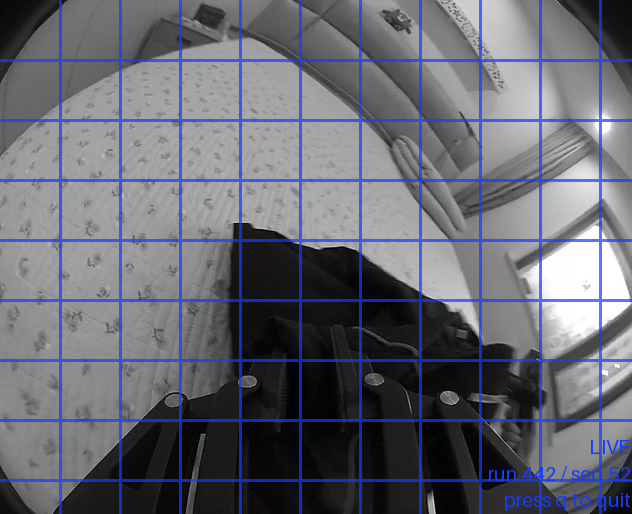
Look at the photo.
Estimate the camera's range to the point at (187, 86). Approx. 11.4 inches
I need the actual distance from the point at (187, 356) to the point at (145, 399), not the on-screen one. Approx. 2.0 inches
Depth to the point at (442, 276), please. Approx. 33.2 inches
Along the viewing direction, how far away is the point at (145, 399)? Approx. 4.8 inches
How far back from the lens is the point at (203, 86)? Approx. 12.6 inches
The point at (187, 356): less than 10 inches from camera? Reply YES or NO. YES
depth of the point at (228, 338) Approx. 7.6 inches
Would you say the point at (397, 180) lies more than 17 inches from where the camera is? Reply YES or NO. YES
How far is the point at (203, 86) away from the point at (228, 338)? Approx. 17.0 inches
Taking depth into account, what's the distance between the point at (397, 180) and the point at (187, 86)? Approx. 37.6 inches
